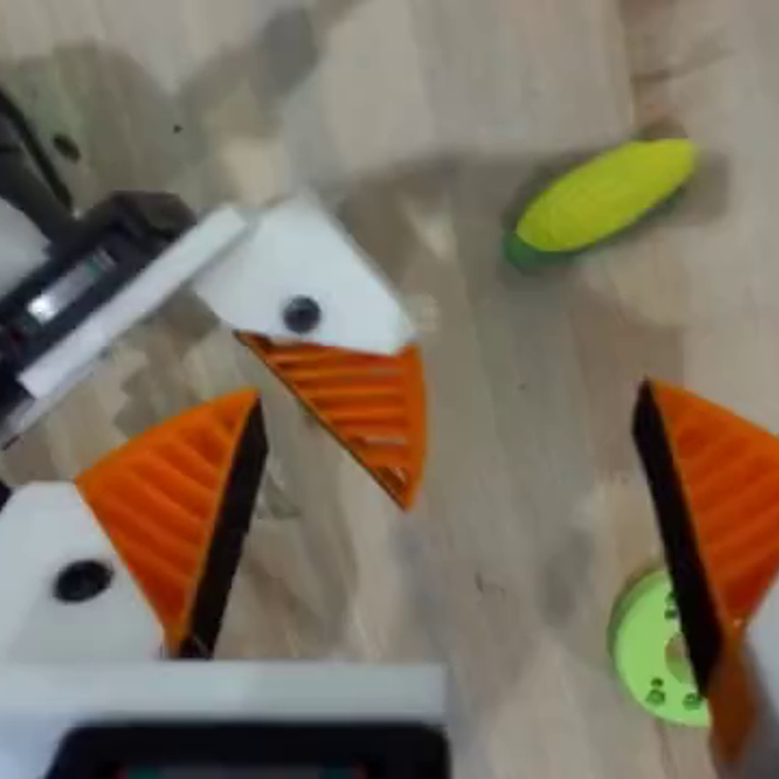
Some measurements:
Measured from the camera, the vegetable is 34.5 centimetres away.
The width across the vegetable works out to 3.5 centimetres.
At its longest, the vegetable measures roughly 9.5 centimetres.
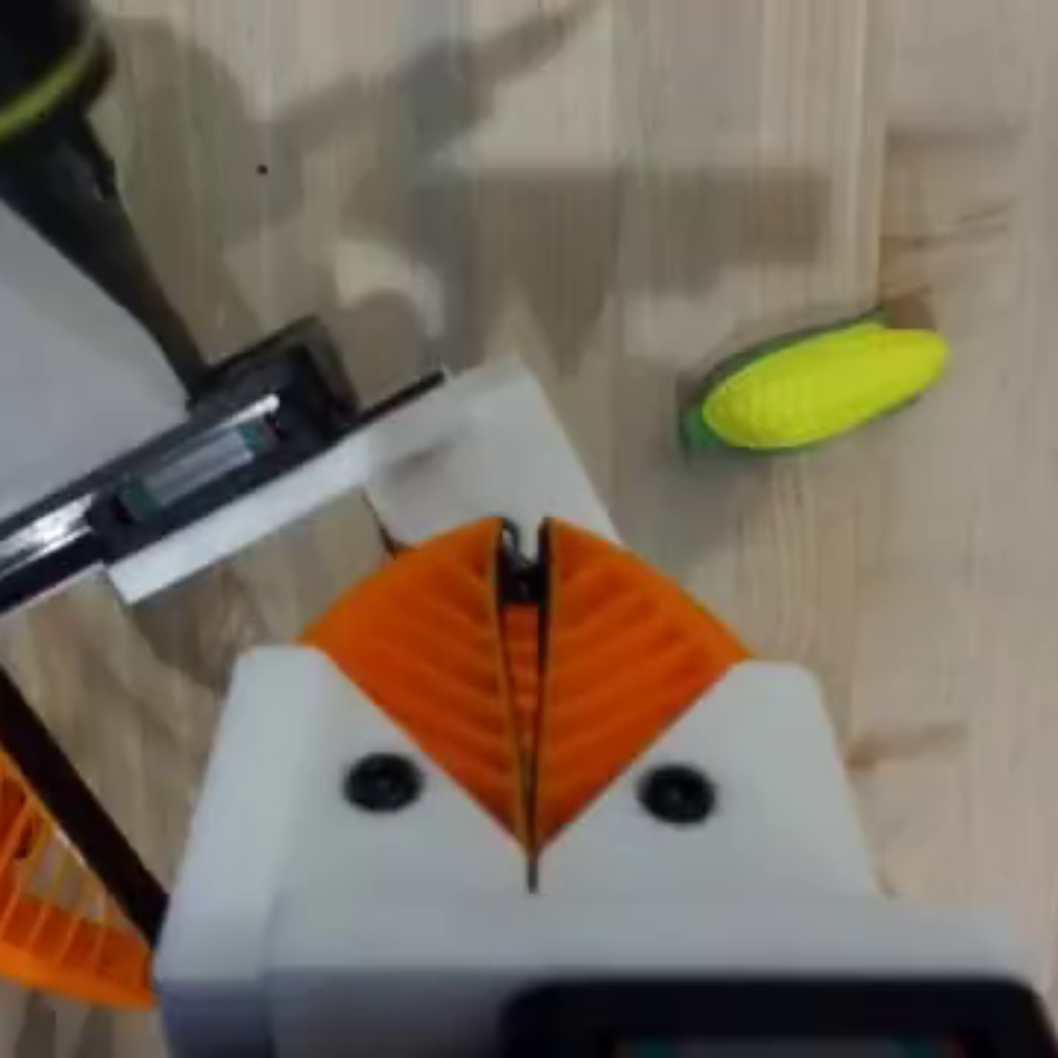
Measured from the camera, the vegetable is 35.2 centimetres away.
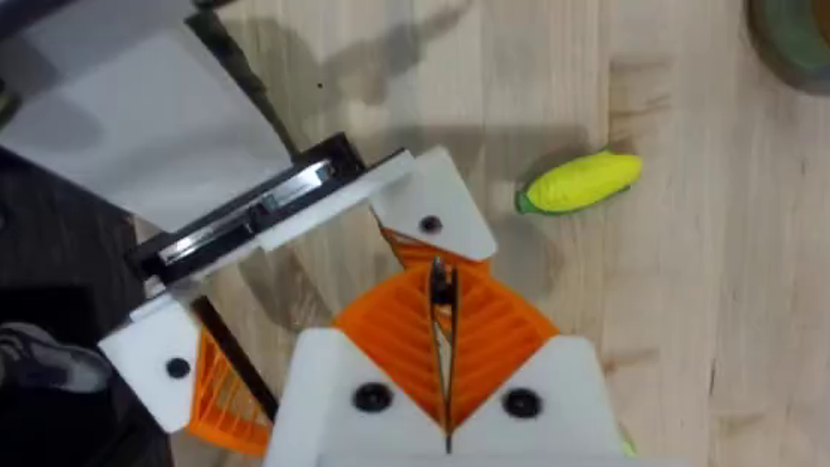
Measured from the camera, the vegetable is 38.0 centimetres away.
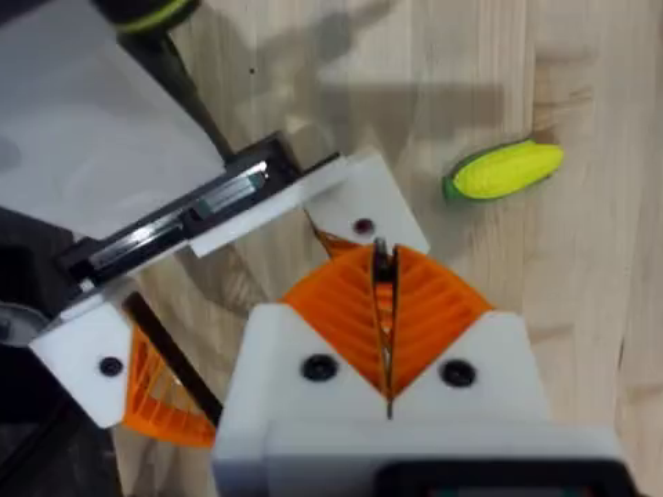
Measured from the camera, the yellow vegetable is 36.6 centimetres away.
